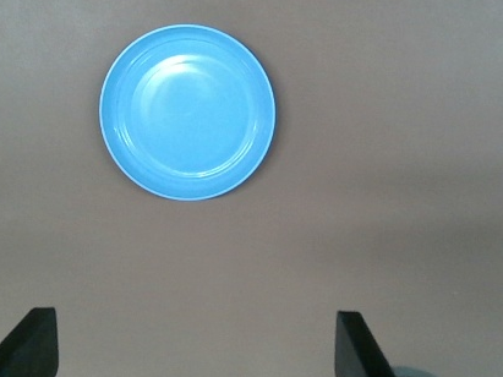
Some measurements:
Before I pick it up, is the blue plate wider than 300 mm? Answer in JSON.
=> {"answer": false}
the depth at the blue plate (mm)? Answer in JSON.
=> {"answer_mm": 547}
